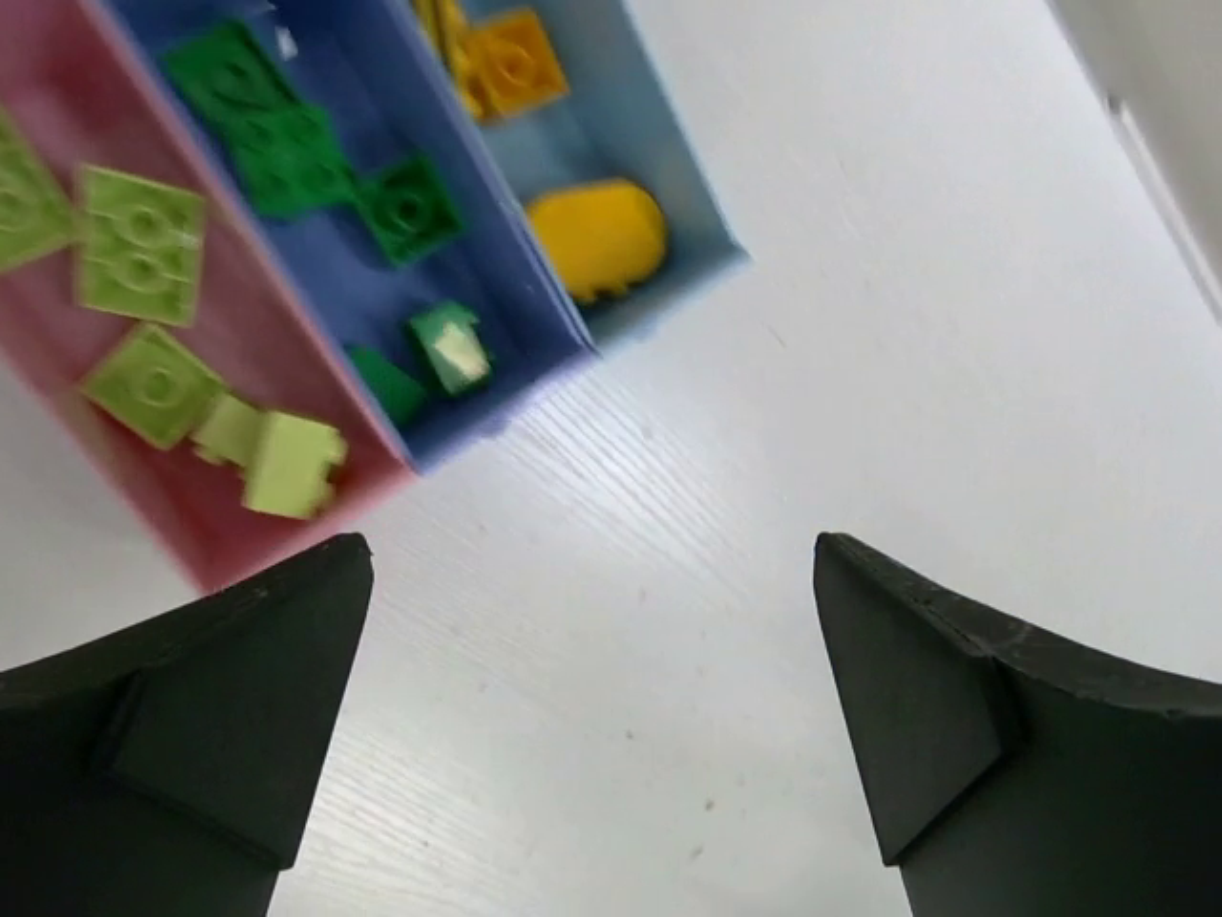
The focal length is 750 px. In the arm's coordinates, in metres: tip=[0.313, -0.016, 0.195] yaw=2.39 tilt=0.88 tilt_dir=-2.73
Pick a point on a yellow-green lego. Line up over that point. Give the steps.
Yellow-green lego: pixel (298, 449)
Going straight down, the gripper lands at: (414, 470)
Offset right in the picture: about -0.048 m
Offset up in the picture: about 0.014 m
Picture right, in the arm's axes = (cos(yaw), sin(yaw)) = (cos(2.39), sin(2.39)) = (-0.731, 0.683)
Picture up, in the arm's axes = (-sin(yaw), cos(yaw)) = (-0.683, -0.731)
Move = offset right * picture right + offset up * picture up = -0.048 * (-0.731, 0.683) + 0.014 * (-0.683, -0.731) = (0.026, -0.043) m
Goal = tip + move = (0.313, -0.016) + (0.026, -0.043) = (0.339, -0.059) m
Length of the move = sqrt(0.026^2 + (-0.043)^2) = 0.050 m
Lined up to begin with (within 0.02 m)? 0.050 >= 0.02, so no
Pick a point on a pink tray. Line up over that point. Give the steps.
Pink tray: pixel (79, 96)
Going straight down, the gripper lands at: (414, 470)
Offset right in the picture: about -0.108 m
Offset up in the picture: about 0.132 m
Picture right, in the arm's axes = (cos(yaw), sin(yaw)) = (cos(2.39), sin(2.39)) = (-0.731, 0.683)
Picture up, in the arm's axes = (-sin(yaw), cos(yaw)) = (-0.683, -0.731)
Move = offset right * picture right + offset up * picture up = -0.108 * (-0.731, 0.683) + 0.132 * (-0.683, -0.731) = (-0.011, -0.170) m
Goal = tip + move = (0.313, -0.016) + (-0.011, -0.170) = (0.302, -0.186) m
Length of the move = sqrt((-0.011)^2 + (-0.170)^2) = 0.170 m
Lined up to begin with (within 0.02 m)? 0.170 >= 0.02, so no
